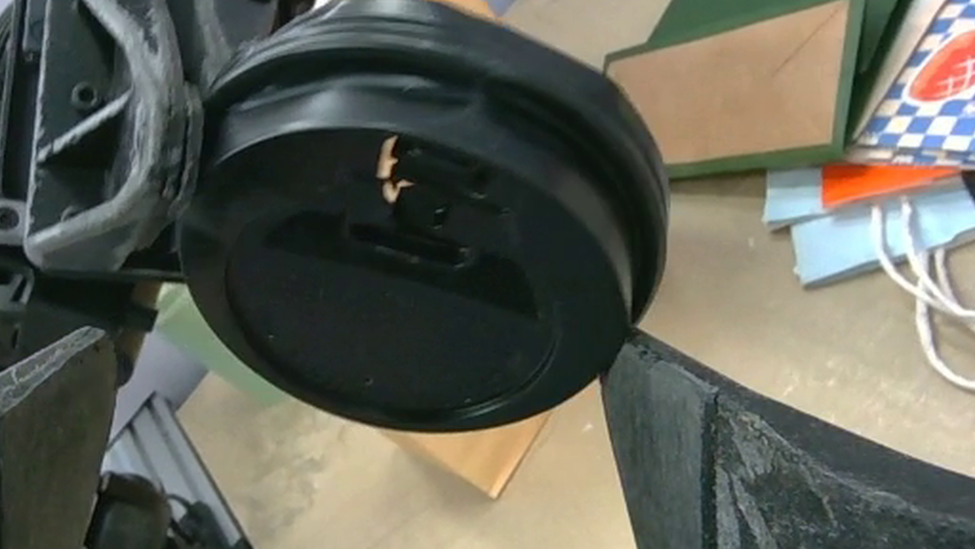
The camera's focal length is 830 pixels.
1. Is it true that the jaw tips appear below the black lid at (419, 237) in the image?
yes
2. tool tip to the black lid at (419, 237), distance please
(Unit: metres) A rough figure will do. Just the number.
0.03
